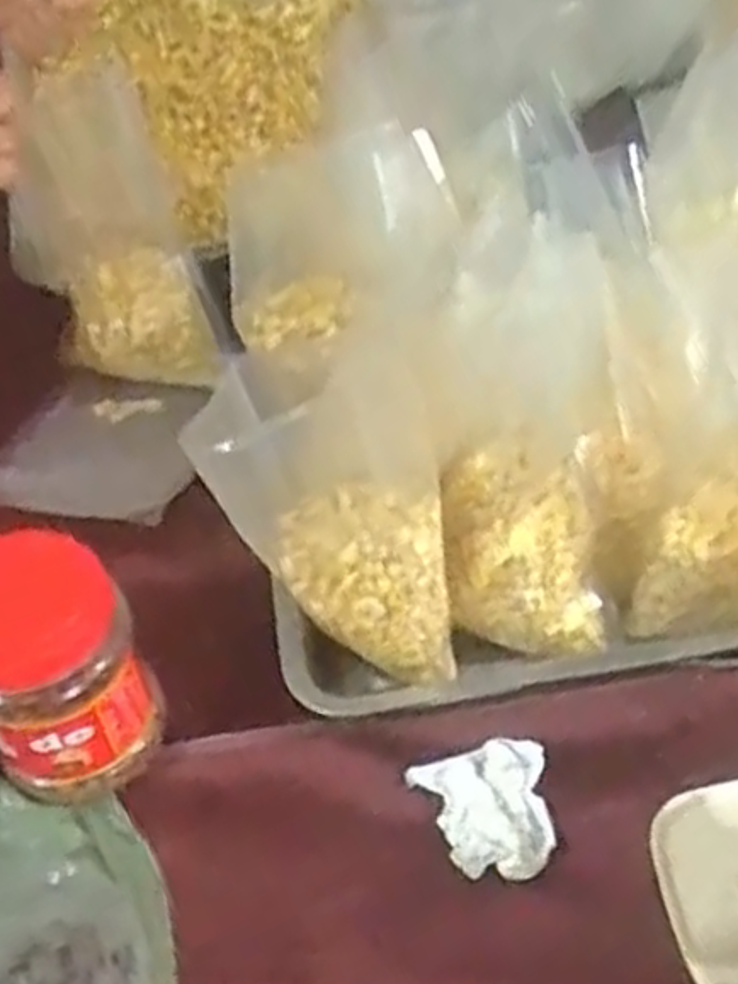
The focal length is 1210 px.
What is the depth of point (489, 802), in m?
0.630
